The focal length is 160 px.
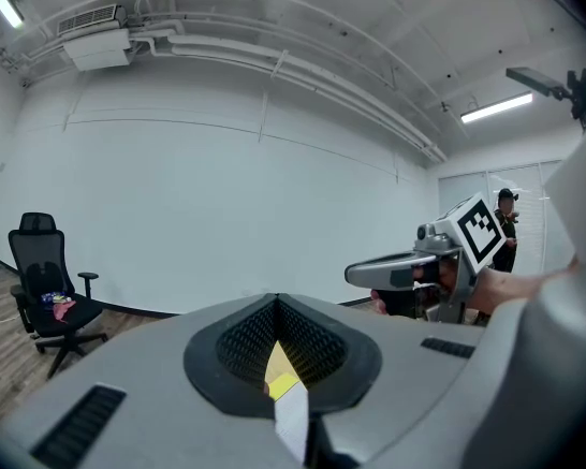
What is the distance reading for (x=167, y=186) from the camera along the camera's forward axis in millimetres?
1293

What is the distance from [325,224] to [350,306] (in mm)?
1329

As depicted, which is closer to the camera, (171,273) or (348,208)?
(171,273)

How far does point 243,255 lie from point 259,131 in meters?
1.439

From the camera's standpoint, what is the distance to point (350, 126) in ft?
7.210

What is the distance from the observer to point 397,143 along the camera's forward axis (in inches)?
108.93

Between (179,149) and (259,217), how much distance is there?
44.45 inches

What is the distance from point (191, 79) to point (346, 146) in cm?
228.5

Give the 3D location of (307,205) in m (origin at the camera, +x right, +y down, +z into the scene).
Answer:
(0.179, -0.351, 1.945)

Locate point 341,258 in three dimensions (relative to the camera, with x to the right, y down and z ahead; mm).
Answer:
(678, 331, 2230)

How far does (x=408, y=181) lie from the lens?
2905 mm

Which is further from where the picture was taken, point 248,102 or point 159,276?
point 248,102

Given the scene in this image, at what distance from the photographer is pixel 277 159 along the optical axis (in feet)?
5.722

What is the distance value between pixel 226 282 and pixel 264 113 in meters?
2.036

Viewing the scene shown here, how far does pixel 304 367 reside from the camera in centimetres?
7.8

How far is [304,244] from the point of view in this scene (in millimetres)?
1966

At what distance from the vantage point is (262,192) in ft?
5.586

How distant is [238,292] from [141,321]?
3.714ft

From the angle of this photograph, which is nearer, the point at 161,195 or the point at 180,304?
the point at 161,195

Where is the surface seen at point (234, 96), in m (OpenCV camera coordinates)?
(-0.670, -1.658, 1.455)

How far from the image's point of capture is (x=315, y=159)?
1949mm

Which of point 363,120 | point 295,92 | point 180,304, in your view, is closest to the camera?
point 180,304

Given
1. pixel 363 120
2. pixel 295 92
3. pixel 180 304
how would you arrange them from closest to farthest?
pixel 180 304 → pixel 295 92 → pixel 363 120
